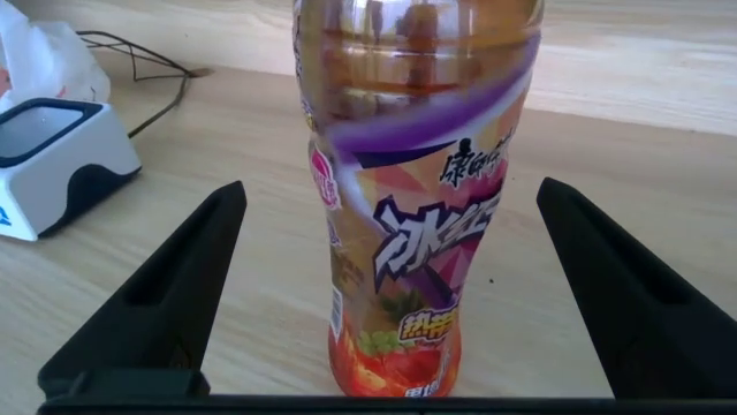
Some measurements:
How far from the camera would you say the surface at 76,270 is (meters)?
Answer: 0.272 m.
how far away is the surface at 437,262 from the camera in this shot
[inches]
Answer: 4.5 in.
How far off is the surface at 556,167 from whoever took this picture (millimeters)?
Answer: 333 mm.
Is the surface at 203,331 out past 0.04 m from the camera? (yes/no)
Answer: Yes.
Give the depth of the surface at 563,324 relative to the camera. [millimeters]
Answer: 216 mm.
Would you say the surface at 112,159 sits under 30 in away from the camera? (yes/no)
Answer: Yes.
